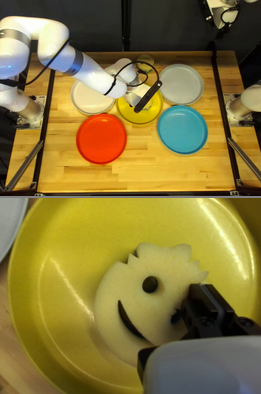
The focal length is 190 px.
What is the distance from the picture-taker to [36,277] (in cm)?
18.4

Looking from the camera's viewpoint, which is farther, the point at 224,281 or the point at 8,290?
the point at 224,281

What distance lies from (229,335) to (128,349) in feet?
0.25

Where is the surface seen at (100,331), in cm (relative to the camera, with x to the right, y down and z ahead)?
(-2.5, 3.0, 15.9)

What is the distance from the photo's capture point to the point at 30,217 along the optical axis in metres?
0.16

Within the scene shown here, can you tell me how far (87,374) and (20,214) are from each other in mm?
167

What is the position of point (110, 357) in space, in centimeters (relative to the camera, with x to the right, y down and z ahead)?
(-2.2, 6.4, 20.0)

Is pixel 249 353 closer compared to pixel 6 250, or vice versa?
pixel 249 353

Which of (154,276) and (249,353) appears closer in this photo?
(249,353)

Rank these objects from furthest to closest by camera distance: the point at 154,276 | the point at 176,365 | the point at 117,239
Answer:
1. the point at 117,239
2. the point at 154,276
3. the point at 176,365

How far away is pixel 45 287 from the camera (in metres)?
0.19

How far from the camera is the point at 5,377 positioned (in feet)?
0.67

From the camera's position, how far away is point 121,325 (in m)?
0.16

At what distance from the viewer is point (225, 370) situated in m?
0.07

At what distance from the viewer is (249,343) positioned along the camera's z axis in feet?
0.26

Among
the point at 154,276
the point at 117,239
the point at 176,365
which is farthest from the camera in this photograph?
the point at 117,239

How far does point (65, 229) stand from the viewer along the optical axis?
180 millimetres

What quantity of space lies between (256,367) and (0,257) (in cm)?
19.0

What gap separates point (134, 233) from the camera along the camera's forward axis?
18.3 centimetres

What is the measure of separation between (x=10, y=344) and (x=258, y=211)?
266mm

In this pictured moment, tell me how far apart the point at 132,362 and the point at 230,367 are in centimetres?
10.3

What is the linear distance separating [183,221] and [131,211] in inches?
1.92

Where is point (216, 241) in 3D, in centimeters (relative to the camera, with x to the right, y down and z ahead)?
(8.1, -5.2, 18.7)
